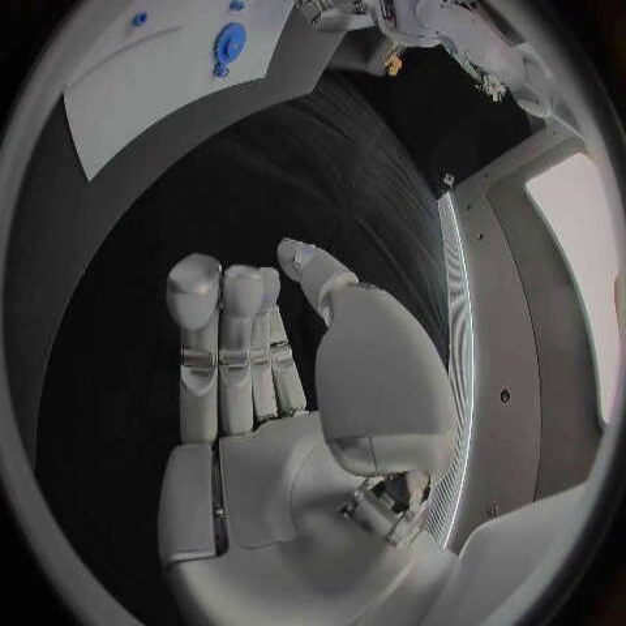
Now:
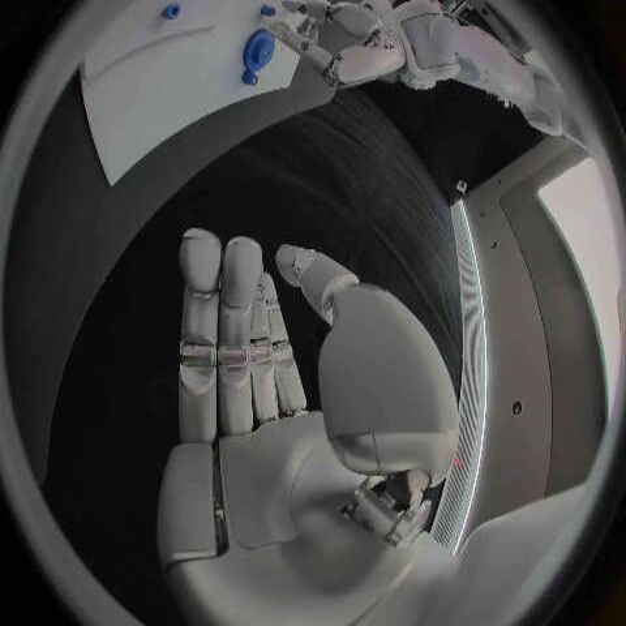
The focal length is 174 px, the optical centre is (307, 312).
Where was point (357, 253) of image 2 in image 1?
[340, 243]
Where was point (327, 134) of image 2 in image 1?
[312, 127]
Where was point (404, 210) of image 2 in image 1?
[390, 202]
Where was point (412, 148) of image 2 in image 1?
[400, 142]
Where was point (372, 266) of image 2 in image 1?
[357, 260]
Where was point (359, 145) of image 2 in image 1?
[344, 137]
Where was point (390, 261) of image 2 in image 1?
[374, 252]
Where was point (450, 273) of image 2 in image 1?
[438, 268]
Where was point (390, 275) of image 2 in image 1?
[374, 266]
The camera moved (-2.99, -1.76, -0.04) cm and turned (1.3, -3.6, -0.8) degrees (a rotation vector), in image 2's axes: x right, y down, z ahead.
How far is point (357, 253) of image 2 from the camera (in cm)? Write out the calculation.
Match in image 1: (340, 243)
Lens distortion: too large to triangulate
Depth by eye ≈ 83.2 cm
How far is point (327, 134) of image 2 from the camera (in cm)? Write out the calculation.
Match in image 1: (312, 127)
Lens distortion: small
With the camera's turn undone = (312, 127) rotated by (-1.3, 3.6, 0.8) degrees = (325, 135)
Parallax in x = 325 - 327 = -2 px, too small to triangulate
Depth by eye ≈ 95.1 cm
